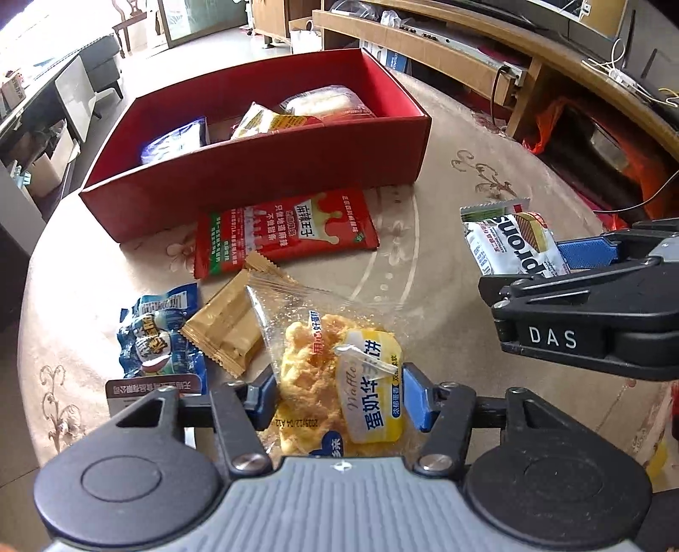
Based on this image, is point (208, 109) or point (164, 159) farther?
point (208, 109)

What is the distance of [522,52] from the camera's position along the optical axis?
0.371m

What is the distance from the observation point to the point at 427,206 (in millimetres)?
250

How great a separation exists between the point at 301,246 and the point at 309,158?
6.6cm

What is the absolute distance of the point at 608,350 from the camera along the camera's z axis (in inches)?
2.55

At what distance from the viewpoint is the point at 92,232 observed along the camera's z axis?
0.791 ft

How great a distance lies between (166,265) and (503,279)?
233 millimetres

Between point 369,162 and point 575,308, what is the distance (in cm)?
19.4

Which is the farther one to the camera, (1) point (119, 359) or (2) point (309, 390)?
(1) point (119, 359)

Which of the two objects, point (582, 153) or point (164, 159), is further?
point (582, 153)

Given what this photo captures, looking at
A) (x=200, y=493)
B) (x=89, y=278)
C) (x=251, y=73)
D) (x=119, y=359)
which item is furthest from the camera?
(x=251, y=73)

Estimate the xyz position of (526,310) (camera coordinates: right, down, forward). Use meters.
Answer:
(0.061, 0.005, 0.092)

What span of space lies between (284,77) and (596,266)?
0.350 meters

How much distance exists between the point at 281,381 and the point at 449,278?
144mm

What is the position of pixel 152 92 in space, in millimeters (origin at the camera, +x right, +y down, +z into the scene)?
(-219, -233, 258)

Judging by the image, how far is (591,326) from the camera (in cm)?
6.7

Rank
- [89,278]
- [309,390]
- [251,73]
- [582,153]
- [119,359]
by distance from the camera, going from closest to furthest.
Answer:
[309,390] → [119,359] → [89,278] → [251,73] → [582,153]

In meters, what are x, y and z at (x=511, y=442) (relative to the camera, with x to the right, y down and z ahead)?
(0.040, 0.035, 0.061)

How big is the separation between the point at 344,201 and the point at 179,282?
0.461 feet

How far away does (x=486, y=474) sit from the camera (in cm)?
5.2

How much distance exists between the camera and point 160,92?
0.262 metres

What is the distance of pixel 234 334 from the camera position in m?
0.184

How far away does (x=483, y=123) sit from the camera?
322mm
